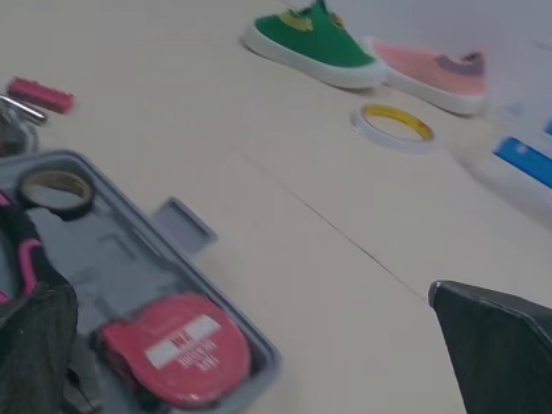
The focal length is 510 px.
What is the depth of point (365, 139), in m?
0.509
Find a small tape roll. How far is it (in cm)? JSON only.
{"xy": [424, 144], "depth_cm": 51.9}
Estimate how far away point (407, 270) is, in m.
0.361
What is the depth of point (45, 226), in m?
0.281
